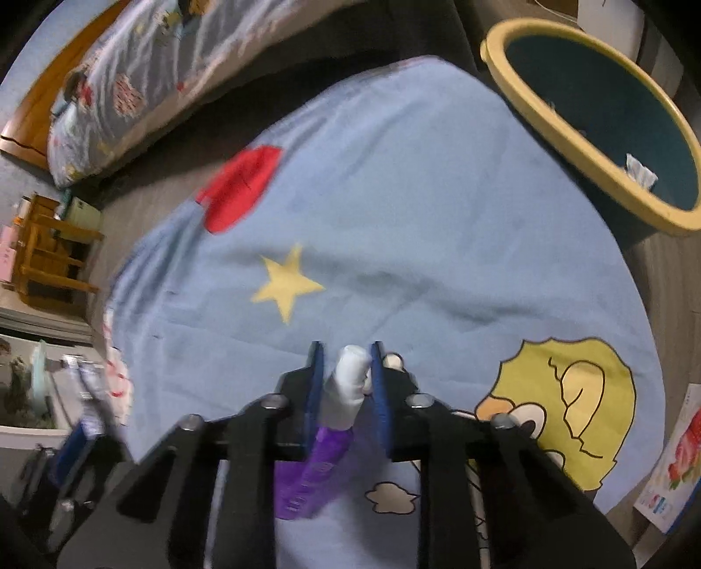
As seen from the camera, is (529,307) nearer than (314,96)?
Yes

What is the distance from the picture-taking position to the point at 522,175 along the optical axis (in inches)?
5.27

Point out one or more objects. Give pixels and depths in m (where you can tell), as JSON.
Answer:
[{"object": "picture book", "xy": [675, 477]}, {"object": "yellow-rimmed dark blue bin", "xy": [548, 105]}, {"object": "purple spray bottle", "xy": [322, 455], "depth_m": 0.116}]

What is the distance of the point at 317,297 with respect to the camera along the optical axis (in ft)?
0.56

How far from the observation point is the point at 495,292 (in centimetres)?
13.2

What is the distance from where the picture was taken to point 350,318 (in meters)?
0.16

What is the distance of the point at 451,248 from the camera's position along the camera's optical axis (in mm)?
146

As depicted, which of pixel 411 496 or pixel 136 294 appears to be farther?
pixel 136 294

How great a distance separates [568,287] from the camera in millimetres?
116

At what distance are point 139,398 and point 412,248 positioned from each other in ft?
1.02

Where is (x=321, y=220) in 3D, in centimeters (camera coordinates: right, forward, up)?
(-1.7, 17.8, 4.5)

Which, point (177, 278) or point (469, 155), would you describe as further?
point (177, 278)

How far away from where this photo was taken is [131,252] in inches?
9.78

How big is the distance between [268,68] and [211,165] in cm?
32.6

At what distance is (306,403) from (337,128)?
0.639ft

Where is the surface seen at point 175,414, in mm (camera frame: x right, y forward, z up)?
(-162, 195, -121)

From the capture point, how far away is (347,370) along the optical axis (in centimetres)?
10.6

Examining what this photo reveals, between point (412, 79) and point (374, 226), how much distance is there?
0.14m
